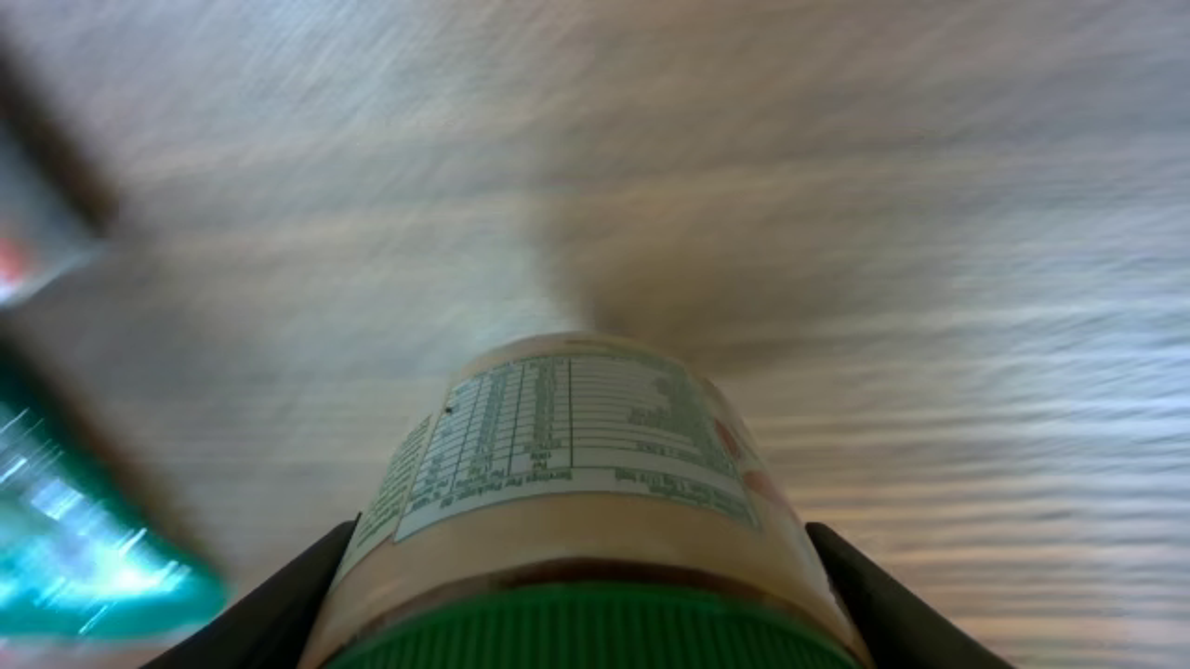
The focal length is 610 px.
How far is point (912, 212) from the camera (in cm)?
11.5
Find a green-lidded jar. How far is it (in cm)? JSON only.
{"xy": [581, 537], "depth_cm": 5.9}
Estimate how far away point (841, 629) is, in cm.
6.1
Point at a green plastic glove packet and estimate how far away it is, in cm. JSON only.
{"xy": [101, 584], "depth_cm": 23.0}
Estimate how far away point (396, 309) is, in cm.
15.0
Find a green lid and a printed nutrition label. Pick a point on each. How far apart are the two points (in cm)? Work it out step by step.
Green lid: pixel (592, 625), depth ≈ 5.2 cm
Printed nutrition label: pixel (581, 420), depth ≈ 7.7 cm
Gap in the image plane ≈ 1.4 cm
Depth gap = 7.7 − 5.2 = 2.5 cm
Straight-line distance = √(gap in the image plane² + depth gap²) = √(1.4² + 2.5²) = 2.9 cm
